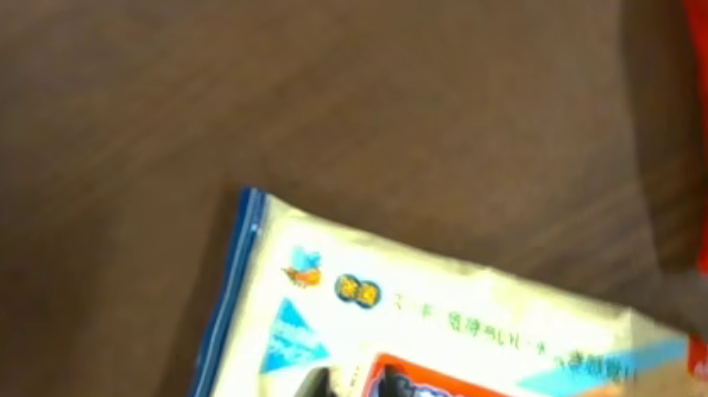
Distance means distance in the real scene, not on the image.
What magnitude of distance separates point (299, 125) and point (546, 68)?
0.382 ft

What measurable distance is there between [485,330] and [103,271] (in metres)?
0.183

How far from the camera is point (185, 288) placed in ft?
0.857

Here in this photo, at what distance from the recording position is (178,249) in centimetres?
26.5

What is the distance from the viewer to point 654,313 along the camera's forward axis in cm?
22.7

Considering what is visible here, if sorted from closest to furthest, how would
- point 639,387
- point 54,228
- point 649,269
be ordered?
point 639,387
point 649,269
point 54,228

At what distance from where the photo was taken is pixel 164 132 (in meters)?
0.273

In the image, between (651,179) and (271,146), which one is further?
(271,146)

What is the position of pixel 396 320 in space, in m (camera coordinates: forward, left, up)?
(0.220, -0.017, -0.049)

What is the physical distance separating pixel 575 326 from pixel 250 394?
0.132 metres

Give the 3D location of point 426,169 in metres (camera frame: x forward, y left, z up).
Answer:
(0.250, -0.033, 0.013)

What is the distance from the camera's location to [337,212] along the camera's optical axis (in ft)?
0.834

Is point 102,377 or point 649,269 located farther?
point 102,377

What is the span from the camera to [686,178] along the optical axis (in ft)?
0.759

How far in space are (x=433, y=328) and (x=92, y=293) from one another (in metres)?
0.168

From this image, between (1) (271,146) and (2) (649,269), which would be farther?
(1) (271,146)

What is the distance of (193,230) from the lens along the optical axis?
0.867ft

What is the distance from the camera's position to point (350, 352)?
0.725 ft

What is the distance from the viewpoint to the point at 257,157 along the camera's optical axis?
26.4cm

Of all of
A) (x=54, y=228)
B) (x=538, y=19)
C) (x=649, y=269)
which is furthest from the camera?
(x=54, y=228)

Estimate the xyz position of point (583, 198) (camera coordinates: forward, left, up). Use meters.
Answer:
(0.237, -0.100, 0.000)

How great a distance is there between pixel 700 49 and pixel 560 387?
149 millimetres

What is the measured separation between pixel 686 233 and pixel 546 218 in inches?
2.27
